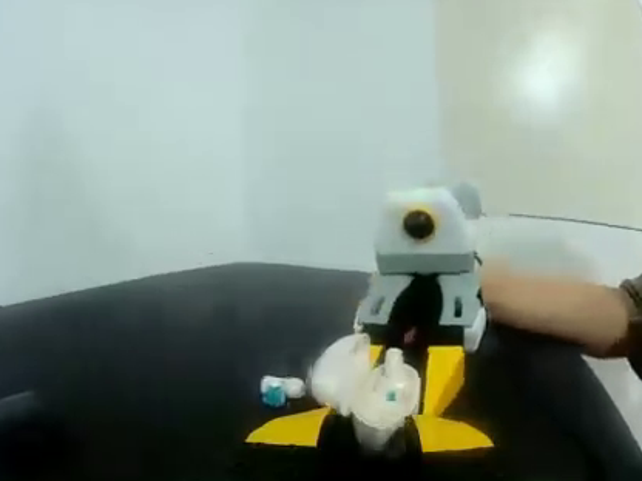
Question: Hey, which is nearer the camera, the spot at (x=238, y=128) or the spot at (x=591, y=376)?
Answer: the spot at (x=591, y=376)

Question: Please tell me the depth of the spot at (x=465, y=6) as seen from the camera. A rough figure will do.
Answer: around 61 cm

Question: the spot at (x=212, y=191) vs the spot at (x=172, y=104), which is further away
Answer: the spot at (x=212, y=191)

Question: I'd like the distance from the camera to the spot at (x=599, y=31). A rough figure will do.
Answer: around 46 cm

Question: Where along the depth axis is the spot at (x=158, y=127), counting from the camera? A rough figure will do.
Answer: around 59 cm

Question: Checking: how far is the spot at (x=238, y=128) from the spot at (x=465, y=6)? A rough figure will do.
Answer: around 66 cm

